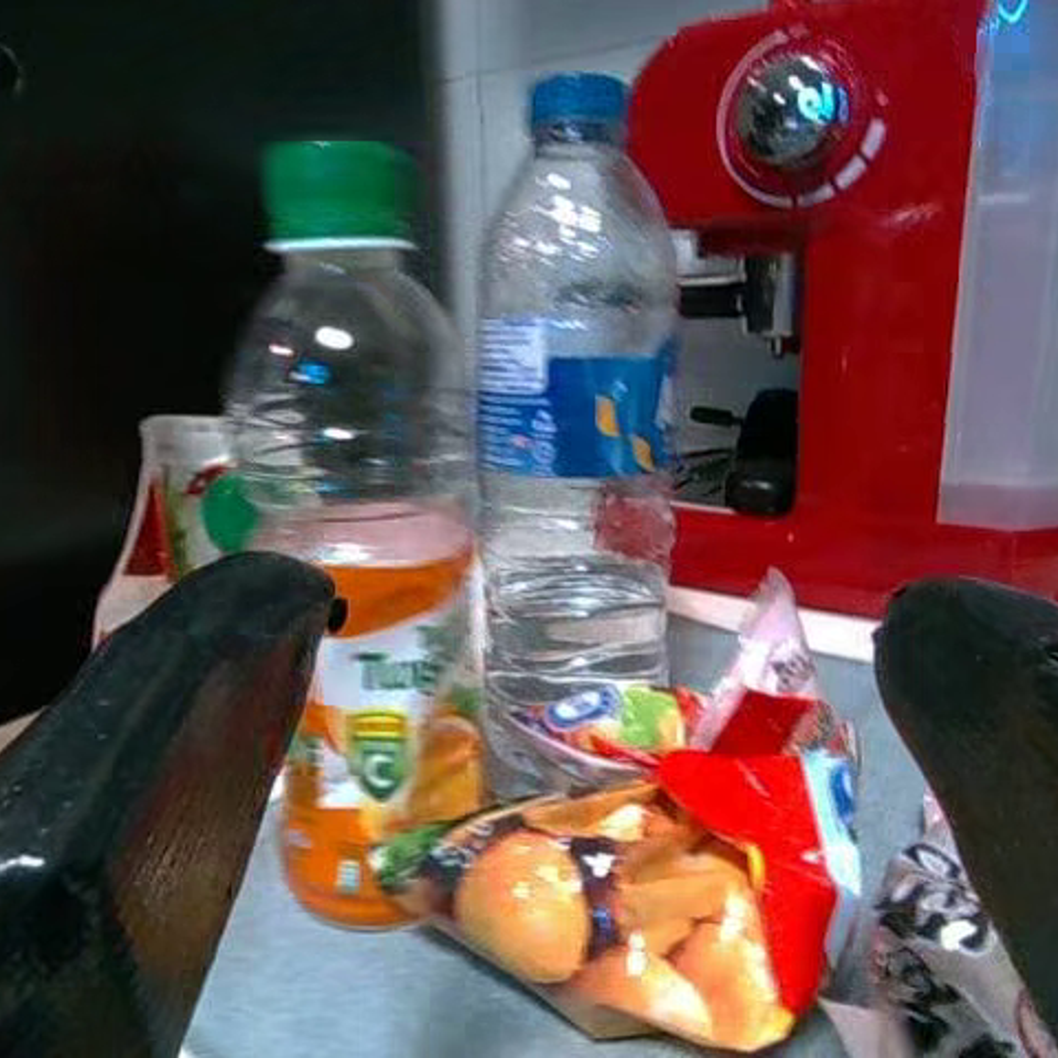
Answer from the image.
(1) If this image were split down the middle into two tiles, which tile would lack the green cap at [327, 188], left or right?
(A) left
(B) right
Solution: B
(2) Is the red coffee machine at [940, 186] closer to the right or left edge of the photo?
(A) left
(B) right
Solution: B
